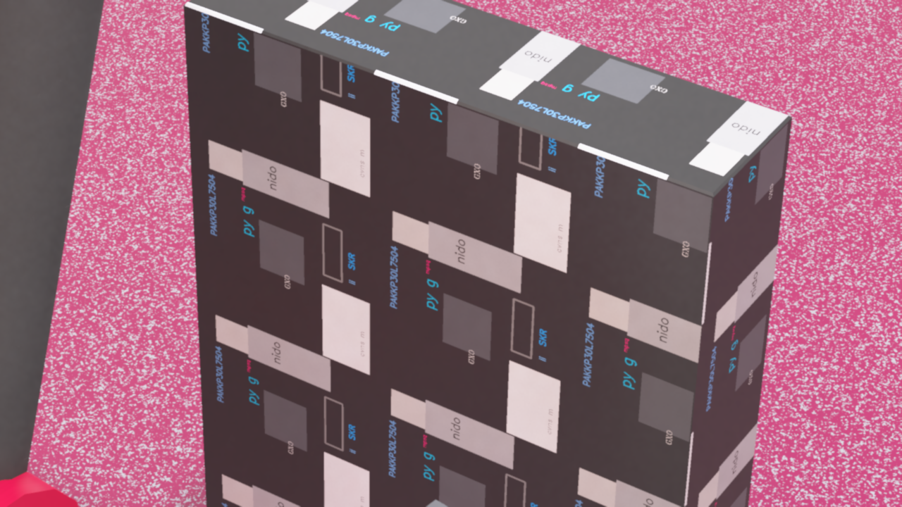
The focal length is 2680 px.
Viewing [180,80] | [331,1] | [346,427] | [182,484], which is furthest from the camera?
[180,80]

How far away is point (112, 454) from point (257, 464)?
0.480ft

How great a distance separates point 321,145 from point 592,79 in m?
0.099

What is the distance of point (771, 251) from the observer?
900mm

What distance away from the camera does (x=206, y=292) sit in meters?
0.991

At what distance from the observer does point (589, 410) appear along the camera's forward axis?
0.912 meters

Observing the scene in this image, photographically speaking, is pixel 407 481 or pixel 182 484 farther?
pixel 182 484

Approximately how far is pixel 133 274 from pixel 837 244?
336 mm

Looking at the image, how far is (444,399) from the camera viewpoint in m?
0.949

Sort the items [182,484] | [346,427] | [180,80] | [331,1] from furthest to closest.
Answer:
1. [180,80]
2. [182,484]
3. [346,427]
4. [331,1]

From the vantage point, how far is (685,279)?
0.858 meters

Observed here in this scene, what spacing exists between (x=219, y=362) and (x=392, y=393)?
0.080 m

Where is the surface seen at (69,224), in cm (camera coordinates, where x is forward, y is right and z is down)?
(128.9, -18.3, -1.4)

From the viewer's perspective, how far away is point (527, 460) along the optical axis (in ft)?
3.089

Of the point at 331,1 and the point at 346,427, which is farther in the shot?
the point at 346,427

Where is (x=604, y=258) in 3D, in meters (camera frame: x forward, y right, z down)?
(0.873, 0.050, 0.002)

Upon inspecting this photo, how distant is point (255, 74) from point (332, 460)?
0.162 m

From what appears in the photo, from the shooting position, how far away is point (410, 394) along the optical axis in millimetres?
958

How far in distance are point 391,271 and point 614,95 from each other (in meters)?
0.108

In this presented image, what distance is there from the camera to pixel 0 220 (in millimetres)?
868

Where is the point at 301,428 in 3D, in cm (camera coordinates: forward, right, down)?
(100.1, -5.6, 6.5)

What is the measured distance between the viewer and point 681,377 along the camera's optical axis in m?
0.881

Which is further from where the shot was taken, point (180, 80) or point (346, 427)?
point (180, 80)
